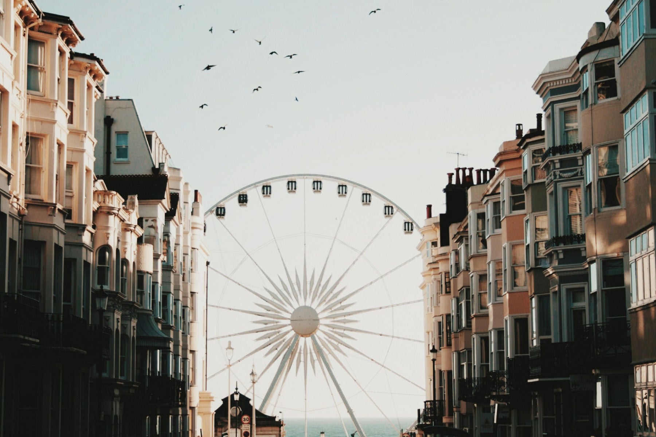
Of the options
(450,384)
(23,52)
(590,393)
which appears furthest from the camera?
(450,384)

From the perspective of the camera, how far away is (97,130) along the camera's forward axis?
55094 mm

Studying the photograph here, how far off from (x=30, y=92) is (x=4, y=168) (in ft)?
15.7

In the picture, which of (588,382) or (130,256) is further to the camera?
(130,256)

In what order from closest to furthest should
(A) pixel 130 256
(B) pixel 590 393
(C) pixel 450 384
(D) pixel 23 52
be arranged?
1. (D) pixel 23 52
2. (B) pixel 590 393
3. (A) pixel 130 256
4. (C) pixel 450 384

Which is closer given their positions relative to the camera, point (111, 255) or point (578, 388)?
point (578, 388)

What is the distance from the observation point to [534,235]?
40.2m

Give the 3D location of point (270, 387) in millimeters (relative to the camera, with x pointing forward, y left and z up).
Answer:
(64750, 3305, -9725)

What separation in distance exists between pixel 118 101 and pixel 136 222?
12333 millimetres

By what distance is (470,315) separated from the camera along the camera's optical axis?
2235 inches

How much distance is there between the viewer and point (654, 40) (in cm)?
2575

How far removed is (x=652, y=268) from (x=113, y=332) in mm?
22332

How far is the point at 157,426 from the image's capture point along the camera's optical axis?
53062mm

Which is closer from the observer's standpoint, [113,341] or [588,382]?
[588,382]

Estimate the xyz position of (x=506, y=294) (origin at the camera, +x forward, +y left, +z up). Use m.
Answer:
(44.88, -7.10, -3.03)

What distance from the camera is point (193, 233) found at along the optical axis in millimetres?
68688

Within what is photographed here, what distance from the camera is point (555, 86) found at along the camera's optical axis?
1492 inches

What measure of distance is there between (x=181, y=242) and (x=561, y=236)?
1161 inches

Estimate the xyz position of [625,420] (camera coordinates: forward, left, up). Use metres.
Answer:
(29.52, -7.80, -5.29)

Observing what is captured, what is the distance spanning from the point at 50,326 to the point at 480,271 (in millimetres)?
26644

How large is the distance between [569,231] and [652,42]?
36.9ft

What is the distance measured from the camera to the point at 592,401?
34844 mm

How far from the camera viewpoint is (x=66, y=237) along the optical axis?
33844mm
